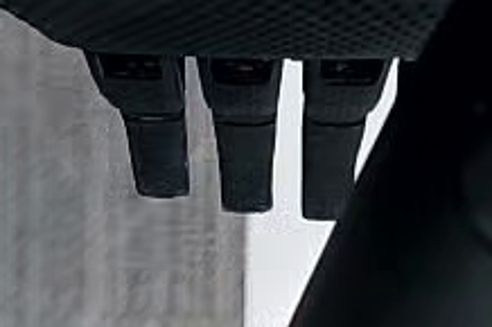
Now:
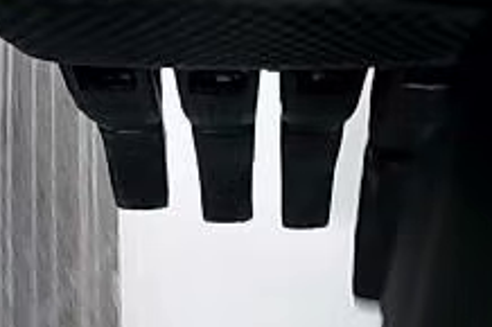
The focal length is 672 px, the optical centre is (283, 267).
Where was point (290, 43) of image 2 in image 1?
on the gripper
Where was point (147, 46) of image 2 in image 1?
on the gripper
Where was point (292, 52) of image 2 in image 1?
on the gripper
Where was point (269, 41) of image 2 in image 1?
on the gripper
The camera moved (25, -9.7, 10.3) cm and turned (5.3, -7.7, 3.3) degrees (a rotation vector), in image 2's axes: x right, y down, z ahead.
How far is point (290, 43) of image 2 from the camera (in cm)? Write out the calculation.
Match in image 1: it moves with the camera, so can't triangulate
Estimated depth ≈ 7.0 cm
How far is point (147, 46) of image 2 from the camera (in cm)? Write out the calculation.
Match in image 1: it moves with the camera, so can't triangulate
Estimated depth ≈ 7.4 cm
